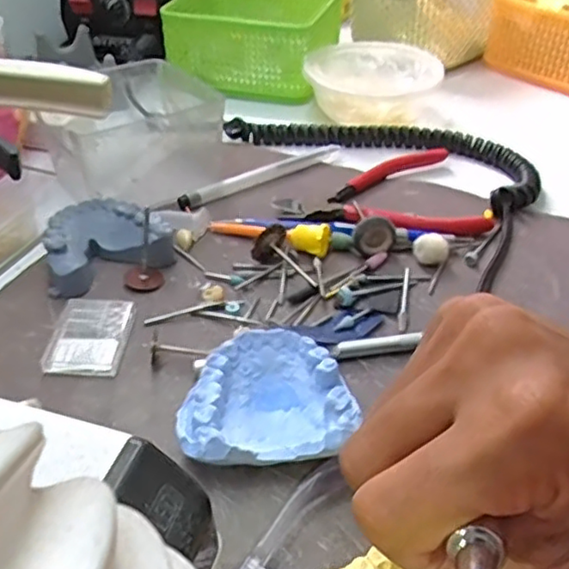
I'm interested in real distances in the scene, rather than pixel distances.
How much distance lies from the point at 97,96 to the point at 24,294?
122 mm

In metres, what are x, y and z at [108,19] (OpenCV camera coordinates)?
(-0.150, -0.226, 0.549)

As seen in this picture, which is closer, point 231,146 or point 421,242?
point 421,242

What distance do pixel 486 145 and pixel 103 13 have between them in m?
0.336

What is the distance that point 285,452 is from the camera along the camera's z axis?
24.9 centimetres

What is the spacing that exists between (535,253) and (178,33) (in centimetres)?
33.0

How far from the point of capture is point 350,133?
46.9 cm

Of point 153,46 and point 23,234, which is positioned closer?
point 23,234

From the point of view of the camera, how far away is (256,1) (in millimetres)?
599

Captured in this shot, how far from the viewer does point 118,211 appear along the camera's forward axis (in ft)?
1.195

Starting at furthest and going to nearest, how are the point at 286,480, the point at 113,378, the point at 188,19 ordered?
the point at 188,19, the point at 113,378, the point at 286,480

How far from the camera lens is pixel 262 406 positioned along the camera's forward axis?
0.895 feet

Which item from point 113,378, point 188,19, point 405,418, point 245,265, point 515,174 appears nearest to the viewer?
point 405,418

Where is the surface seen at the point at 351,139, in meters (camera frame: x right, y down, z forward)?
(0.049, -0.105, 0.470)

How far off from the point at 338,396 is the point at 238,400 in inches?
1.71

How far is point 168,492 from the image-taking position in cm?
18.5

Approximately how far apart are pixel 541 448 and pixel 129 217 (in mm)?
269

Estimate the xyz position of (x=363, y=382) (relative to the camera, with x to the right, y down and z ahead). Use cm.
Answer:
(3.6, 4.5, 29.7)

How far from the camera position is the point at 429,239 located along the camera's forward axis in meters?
0.360

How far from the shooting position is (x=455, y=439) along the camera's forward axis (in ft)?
0.511

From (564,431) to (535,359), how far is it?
0.062 ft

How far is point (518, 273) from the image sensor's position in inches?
14.30

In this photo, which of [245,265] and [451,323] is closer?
[451,323]
